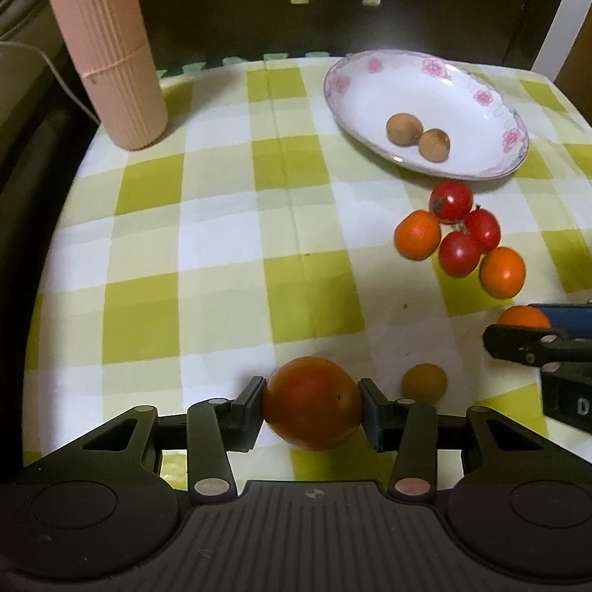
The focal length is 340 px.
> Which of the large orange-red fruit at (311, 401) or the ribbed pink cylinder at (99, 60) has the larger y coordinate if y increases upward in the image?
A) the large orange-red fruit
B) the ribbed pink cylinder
B
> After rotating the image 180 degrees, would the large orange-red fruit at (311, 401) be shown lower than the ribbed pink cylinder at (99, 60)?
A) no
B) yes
A
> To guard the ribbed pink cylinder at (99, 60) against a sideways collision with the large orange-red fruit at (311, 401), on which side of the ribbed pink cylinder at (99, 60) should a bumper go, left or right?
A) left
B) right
B
